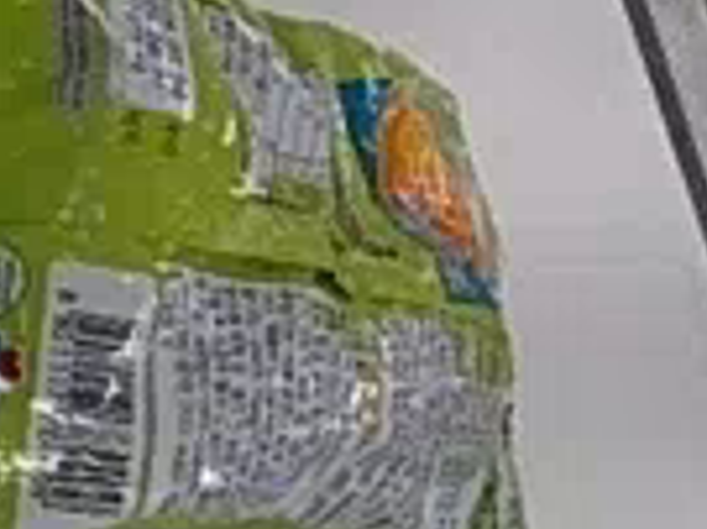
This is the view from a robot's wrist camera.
[request] Guess how far the point at (631, 60) is from the lens.
[reply] about 62.6 cm
[request] The point at (652, 65) and the point at (672, 337): which of them is farther from the lens?
[reply] the point at (652, 65)
[request] Can you tell how far the point at (594, 353) is from the camera?
[reply] about 48.3 cm
[request] How long would a straight line from the point at (594, 353) to the point at (547, 285) be?
[reply] about 3.7 cm
[request] From where this photo was taken, how far away is the point at (693, 96)?
[reply] about 327.8 cm
